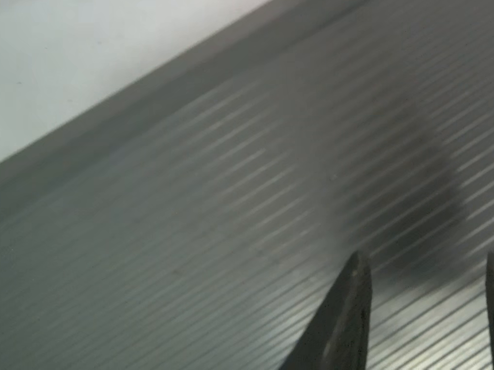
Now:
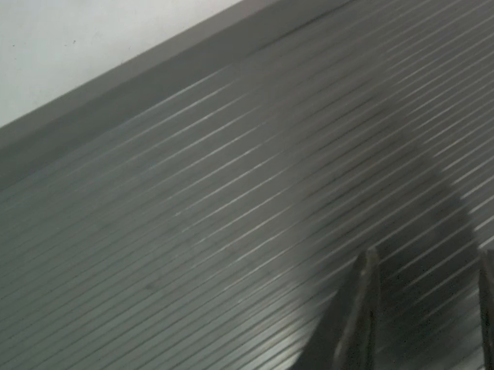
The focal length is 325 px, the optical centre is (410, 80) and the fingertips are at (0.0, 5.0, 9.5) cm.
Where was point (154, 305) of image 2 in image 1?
[181, 287]
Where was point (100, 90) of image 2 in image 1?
[130, 99]
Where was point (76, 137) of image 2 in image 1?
[107, 143]
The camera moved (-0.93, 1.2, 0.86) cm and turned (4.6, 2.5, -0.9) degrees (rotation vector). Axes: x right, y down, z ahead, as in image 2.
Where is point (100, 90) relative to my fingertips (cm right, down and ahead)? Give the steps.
Same point in image 1: (130, 99)
Lens distortion: small
Without the rotation = (130, 99) rotated by (-4.6, -2.5, 0.9) degrees = (102, 122)
Disparity in y = 122 - 90 = 32 px
Pixels from centre = 122 - 80 = 42 px
Depth = (focal length * move down - pixels from centre * move ahead) / disparity = (325 * 1.2 - 42 * 0.86) / 32 = (390 - 36.12) / 32 = 353.88 / 32 = 11.1 cm
Right of the camera = (x - centre x) * depth / focal length = (100 - 410) * 11.1 / 325 = -10.6 cm
Down from the camera = (y - centre y) * depth / focal length = (90 - 80) * 11.1 / 325 = 0.3 cm
Offset = (right, down, depth) - fingertips = (-10.6, 0.3, 11.1) - (0.0, 5.0, 9.5) = (-10.6, -4.7, 1.6) cm
Between the fingers? no
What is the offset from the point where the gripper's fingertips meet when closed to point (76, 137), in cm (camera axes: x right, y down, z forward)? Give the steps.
Same point in image 1: (107, 143)
Lens distortion: small
Without the rotation = (107, 143) rotated by (-4.6, -2.5, 0.9) degrees = (72, 169)
Disparity in y = 169 - 137 = 32 px
Pixels from centre = 169 - 80 = 89 px
Depth = (focal length * move down - pixels from centre * move ahead) / disparity = (325 * 1.2 - 89 * 0.86) / 32 = (390 - 76.54) / 32 = 313.46 / 32 = 9.8 cm
Right of the camera = (x - centre x) * depth / focal length = (76 - 410) * 9.8 / 325 = -10.1 cm
Down from the camera = (y - centre y) * depth / focal length = (137 - 80) * 9.8 / 325 = 1.7 cm
Offset = (right, down, depth) - fingertips = (-10.1, 1.7, 9.8) - (0.0, 5.0, 9.5) = (-10.1, -3.3, 0.3) cm
Between the fingers? no
